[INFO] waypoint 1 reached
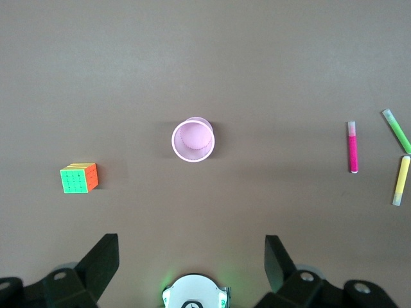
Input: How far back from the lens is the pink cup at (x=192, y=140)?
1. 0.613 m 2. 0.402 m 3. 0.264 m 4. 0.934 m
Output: 1
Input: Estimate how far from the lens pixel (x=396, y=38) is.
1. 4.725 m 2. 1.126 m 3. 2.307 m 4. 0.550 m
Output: 4
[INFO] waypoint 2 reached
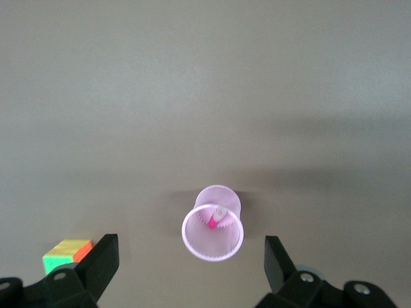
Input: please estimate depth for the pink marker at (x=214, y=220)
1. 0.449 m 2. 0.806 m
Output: 1
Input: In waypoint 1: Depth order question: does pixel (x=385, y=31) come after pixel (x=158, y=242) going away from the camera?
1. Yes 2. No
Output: 2
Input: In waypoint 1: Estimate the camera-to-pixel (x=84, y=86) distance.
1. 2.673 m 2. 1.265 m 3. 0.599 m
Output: 3
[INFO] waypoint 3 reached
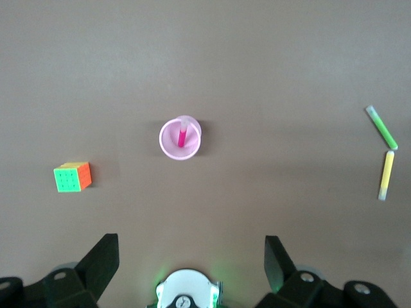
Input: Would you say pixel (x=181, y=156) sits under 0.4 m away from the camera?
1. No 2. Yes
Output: 1
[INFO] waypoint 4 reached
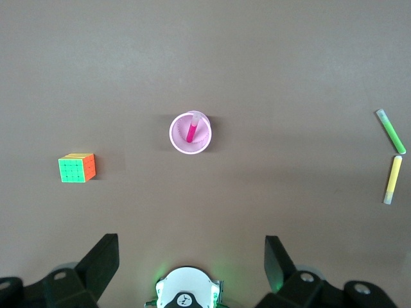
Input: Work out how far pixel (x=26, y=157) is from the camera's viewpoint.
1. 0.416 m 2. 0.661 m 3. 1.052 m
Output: 2
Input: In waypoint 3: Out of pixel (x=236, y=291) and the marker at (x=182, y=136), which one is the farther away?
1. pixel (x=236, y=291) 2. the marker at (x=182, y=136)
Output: 1
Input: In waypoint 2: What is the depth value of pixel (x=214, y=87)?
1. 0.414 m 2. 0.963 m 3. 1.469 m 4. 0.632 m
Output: 1
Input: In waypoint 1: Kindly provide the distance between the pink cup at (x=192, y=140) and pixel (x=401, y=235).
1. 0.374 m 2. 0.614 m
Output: 2
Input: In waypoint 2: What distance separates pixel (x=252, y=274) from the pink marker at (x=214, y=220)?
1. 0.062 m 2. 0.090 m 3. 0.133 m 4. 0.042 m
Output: 3
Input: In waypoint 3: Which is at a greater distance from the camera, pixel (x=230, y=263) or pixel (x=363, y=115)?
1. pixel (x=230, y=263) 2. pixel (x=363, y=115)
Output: 1
